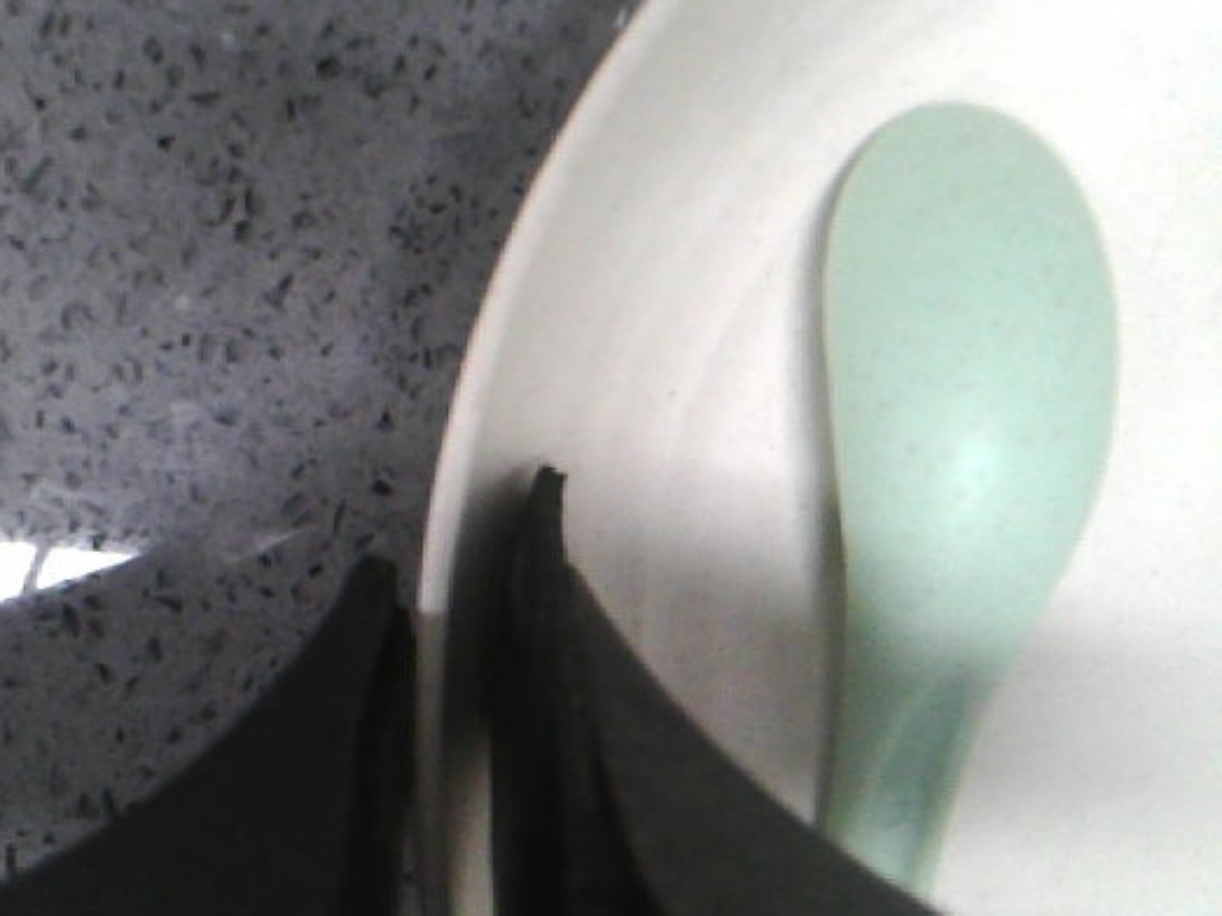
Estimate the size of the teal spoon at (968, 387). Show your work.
True size ≈ 8.3 cm
Edges: (967, 746), (970, 106)
Size in the image = sqrt((970 - 967)^2 + (746 - 106)^2) = 640 px
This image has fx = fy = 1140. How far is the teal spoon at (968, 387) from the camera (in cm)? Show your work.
Distance from the camera = focal length * true size / size in the image = 1140 * 8.3 / 640 = 14.8 cm
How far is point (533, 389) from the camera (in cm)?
13.0
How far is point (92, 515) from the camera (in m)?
0.133
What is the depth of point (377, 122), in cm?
13.7
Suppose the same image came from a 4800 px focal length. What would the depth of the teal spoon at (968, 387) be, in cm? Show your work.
Distance from the camera = focal length * true size / size in the image = 4800 * 8.3 / 640 = 62.2 cm
